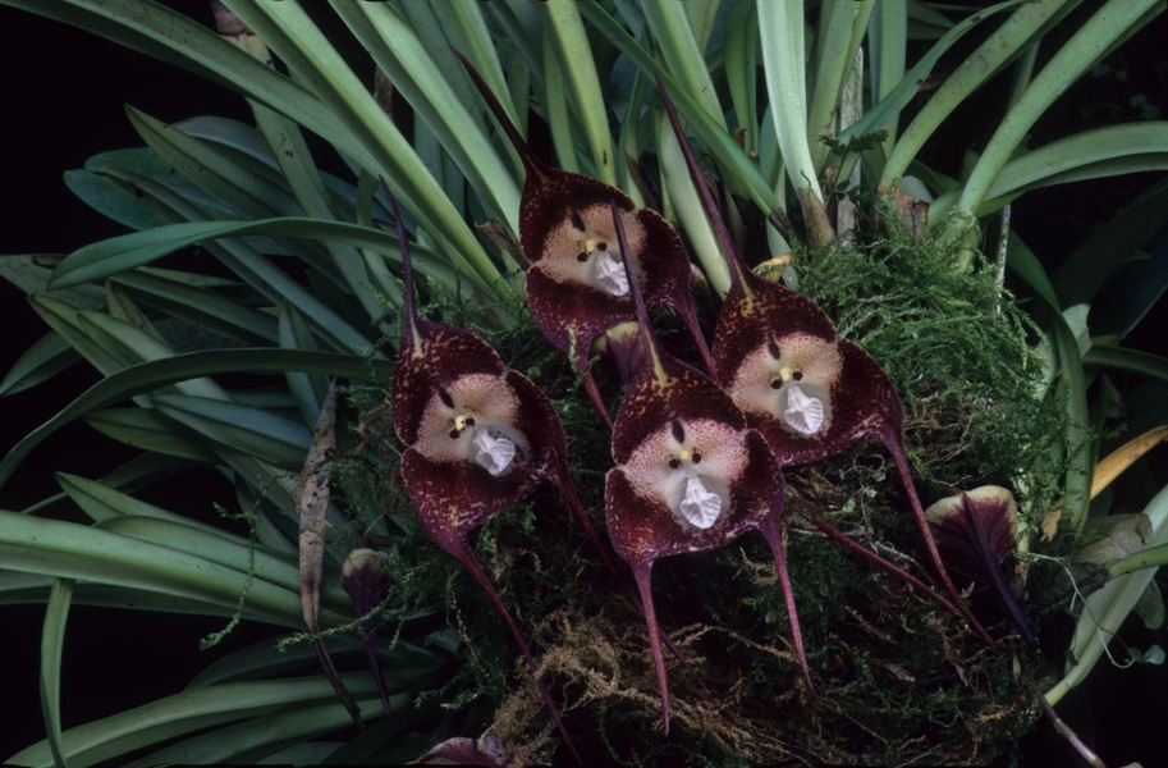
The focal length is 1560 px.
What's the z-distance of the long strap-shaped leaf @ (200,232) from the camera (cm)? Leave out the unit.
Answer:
41.9
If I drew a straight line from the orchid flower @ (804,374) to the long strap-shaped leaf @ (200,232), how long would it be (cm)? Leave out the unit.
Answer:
16.7
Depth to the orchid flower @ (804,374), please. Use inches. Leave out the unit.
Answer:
14.6
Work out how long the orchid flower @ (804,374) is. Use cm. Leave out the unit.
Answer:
15.4
